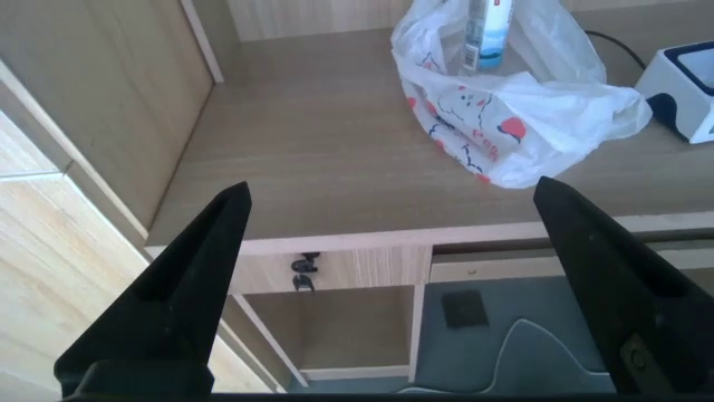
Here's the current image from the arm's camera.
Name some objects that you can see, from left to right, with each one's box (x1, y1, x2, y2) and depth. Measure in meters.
1. white plastic bag: [392, 0, 652, 188]; 0.343 m
2. plastic bottle: [463, 0, 513, 75]; 0.446 m
3. white box: [636, 41, 714, 144]; 0.429 m

